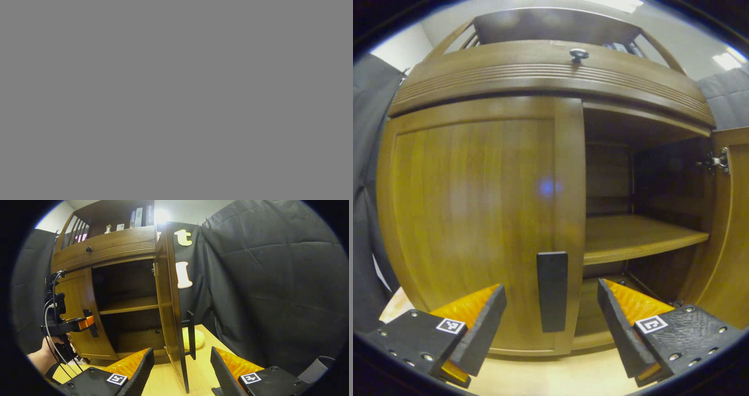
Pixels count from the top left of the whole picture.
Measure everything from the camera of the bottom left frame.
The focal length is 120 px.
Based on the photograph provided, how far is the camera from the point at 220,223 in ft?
2.854

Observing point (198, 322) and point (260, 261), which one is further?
point (198, 322)

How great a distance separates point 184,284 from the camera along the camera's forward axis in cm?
122.1

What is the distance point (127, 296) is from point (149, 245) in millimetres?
498

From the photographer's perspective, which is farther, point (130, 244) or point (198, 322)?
point (198, 322)

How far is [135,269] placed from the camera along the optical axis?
2.495 feet

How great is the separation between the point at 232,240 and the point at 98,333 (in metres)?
1.192

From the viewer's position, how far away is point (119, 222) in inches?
21.26

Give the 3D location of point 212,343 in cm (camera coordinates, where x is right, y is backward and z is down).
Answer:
(24.7, -68.1, 34.5)

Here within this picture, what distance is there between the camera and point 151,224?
19.43 inches

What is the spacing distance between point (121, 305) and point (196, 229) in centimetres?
138.5

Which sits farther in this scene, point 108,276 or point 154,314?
point 154,314

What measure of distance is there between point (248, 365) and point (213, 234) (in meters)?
1.327

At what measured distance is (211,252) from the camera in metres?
1.139

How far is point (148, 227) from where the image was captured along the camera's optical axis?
38.9 cm

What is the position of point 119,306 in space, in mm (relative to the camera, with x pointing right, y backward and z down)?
(-271, -525, 43)

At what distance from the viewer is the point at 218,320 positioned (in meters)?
1.122
